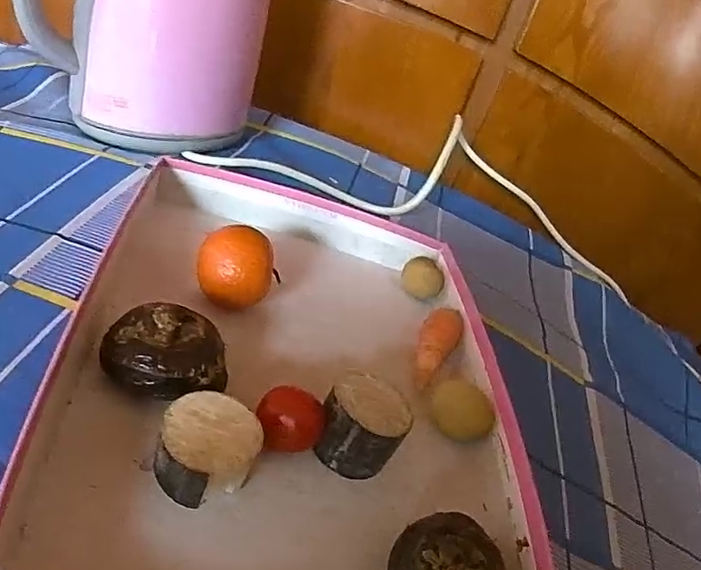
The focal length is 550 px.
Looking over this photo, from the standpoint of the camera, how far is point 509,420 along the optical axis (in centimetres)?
23.6

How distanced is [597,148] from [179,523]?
525mm

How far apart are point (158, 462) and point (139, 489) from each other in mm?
12

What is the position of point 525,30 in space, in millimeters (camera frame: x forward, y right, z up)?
(476, 180, 251)

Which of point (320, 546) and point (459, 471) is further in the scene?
point (459, 471)

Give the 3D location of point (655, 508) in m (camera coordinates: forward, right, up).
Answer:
(0.299, 0.209, -0.125)

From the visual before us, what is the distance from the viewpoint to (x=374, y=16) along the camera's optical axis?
1.631 ft

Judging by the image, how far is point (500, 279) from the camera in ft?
1.40

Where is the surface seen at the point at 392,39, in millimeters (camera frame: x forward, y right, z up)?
(506, 54, 243)

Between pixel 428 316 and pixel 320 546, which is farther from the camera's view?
pixel 428 316

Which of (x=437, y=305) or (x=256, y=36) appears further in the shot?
(x=256, y=36)

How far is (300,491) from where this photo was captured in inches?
7.48

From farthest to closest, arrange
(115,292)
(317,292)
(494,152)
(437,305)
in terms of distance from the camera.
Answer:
(494,152) > (437,305) > (317,292) > (115,292)

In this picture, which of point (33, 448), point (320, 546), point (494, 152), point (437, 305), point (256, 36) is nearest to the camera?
point (33, 448)

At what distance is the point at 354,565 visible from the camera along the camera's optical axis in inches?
6.84

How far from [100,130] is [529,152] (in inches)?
15.70

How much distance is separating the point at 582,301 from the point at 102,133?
416 millimetres

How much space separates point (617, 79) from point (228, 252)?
0.45 meters

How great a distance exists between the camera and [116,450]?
17.1cm

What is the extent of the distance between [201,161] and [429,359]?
8.91 inches

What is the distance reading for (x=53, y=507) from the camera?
0.14 meters

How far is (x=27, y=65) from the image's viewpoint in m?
0.49

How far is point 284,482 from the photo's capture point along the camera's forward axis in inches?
7.49
